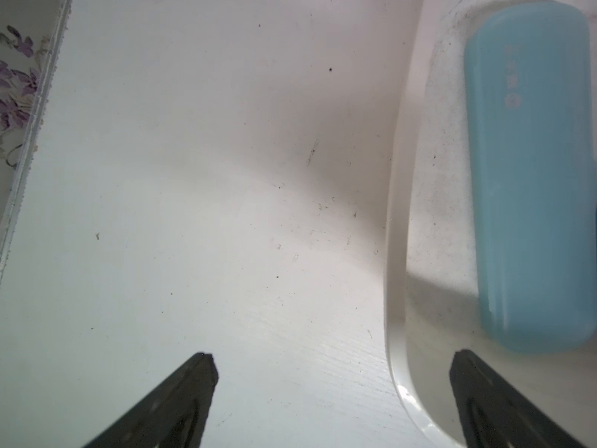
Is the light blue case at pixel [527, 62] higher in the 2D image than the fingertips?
Yes.
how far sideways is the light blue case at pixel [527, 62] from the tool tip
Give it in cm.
Right by 12.5 centimeters.
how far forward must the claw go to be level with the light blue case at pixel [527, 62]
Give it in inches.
5.0 inches.
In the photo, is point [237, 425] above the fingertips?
No.
